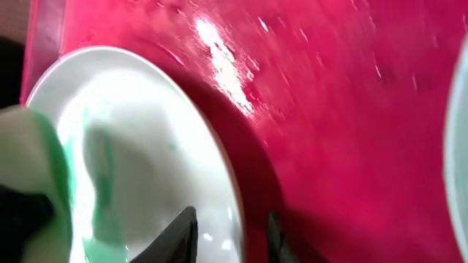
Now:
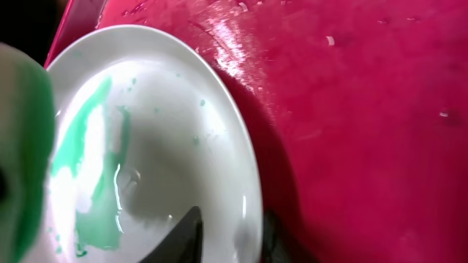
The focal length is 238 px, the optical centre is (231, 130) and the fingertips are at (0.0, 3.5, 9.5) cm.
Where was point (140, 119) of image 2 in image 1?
[119, 136]
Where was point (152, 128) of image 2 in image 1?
[131, 143]
